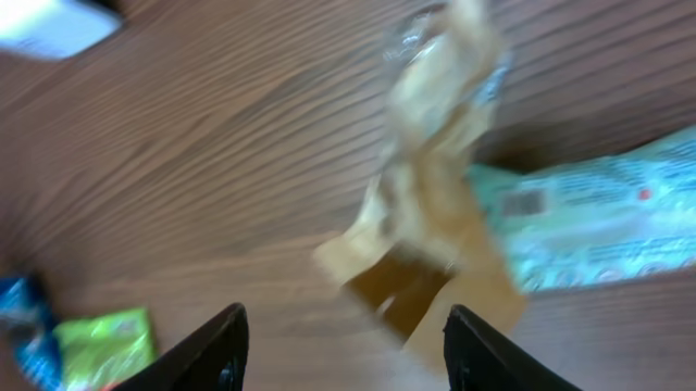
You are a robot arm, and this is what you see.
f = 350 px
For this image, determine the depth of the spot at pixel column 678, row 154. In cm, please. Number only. 17
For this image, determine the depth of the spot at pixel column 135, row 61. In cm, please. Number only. 30
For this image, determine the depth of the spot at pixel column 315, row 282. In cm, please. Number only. 29
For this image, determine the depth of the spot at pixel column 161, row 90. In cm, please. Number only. 30
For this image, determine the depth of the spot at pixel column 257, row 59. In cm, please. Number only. 26
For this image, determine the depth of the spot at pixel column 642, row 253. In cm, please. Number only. 18
